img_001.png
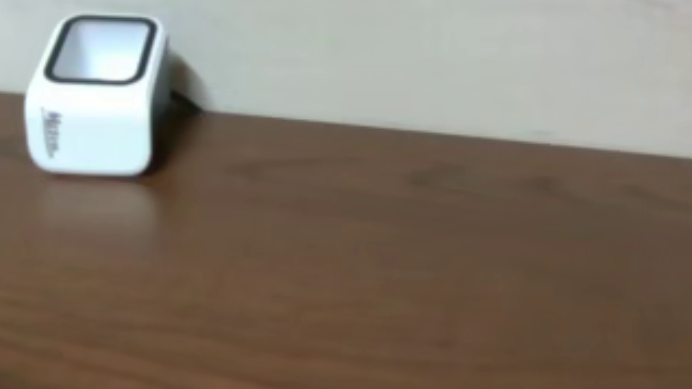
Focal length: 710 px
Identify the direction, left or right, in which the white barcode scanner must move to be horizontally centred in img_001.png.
right
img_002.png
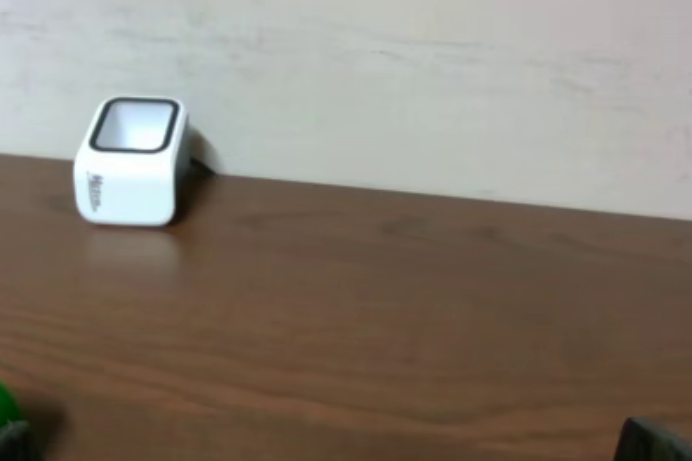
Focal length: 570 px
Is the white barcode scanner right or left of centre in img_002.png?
left
